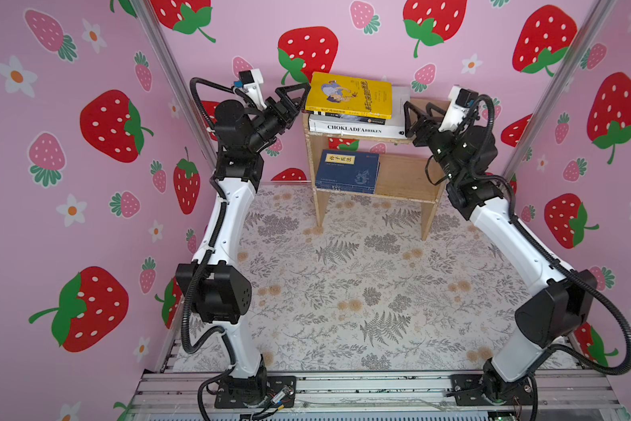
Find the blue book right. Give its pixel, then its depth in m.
(353, 171), 0.914 m
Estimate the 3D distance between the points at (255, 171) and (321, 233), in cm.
51.9
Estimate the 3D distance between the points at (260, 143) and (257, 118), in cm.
5.3
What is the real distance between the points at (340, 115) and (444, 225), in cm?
62.0
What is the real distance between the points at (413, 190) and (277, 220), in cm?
52.6
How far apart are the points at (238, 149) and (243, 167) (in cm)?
4.1
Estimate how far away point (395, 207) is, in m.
1.168
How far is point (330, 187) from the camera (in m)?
0.904
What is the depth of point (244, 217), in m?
0.568
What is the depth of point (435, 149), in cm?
63.3
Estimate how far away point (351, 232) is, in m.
1.083
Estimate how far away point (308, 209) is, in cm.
115.3
